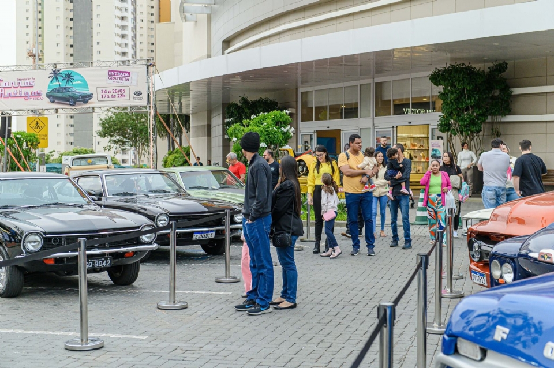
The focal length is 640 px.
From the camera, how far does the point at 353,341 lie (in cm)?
618

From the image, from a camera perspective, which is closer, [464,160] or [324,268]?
[324,268]

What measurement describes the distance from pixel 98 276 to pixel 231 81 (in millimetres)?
19884

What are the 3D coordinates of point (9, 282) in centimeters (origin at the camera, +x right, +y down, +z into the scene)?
(-338, 124, 815)

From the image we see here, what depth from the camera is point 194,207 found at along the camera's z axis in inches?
444

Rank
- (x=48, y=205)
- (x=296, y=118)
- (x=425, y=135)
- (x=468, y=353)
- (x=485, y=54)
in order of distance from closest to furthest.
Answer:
(x=468, y=353), (x=48, y=205), (x=485, y=54), (x=425, y=135), (x=296, y=118)

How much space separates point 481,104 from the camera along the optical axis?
71.5 feet

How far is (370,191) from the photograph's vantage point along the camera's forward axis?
11695 millimetres

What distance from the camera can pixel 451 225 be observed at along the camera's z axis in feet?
26.9

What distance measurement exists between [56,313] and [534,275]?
17.5 ft

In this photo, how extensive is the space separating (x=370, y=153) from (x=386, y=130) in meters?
14.7

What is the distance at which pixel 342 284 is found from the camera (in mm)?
9133

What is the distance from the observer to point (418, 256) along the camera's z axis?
505 cm

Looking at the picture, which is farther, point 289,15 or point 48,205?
point 289,15

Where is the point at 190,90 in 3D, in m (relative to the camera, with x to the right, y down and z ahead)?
(-4.35, -4.73, 32.50)

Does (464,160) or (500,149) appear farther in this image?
(464,160)

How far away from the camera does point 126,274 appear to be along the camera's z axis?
9141 mm

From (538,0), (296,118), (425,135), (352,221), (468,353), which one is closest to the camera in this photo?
(468,353)

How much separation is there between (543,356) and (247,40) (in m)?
31.4

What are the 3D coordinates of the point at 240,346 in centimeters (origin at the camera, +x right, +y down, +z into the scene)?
(-35, 153, 608)

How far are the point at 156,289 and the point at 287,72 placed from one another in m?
18.6

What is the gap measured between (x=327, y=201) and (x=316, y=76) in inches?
681

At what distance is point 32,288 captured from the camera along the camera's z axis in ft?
29.8
